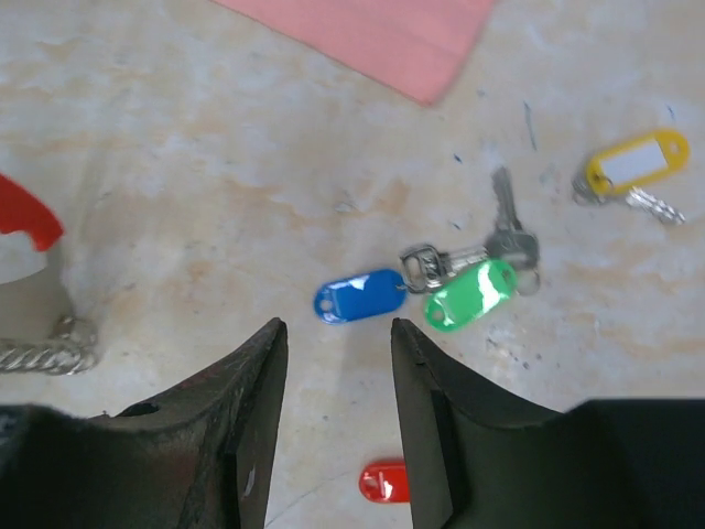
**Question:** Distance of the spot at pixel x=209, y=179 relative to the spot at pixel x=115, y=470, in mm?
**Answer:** 212

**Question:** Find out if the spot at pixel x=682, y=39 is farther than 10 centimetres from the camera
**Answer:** yep

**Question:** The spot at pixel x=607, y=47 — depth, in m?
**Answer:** 0.211

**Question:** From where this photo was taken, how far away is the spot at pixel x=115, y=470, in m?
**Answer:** 0.042

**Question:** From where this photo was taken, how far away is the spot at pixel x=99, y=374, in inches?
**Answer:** 9.5

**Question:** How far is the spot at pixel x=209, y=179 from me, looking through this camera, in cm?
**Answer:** 23.5

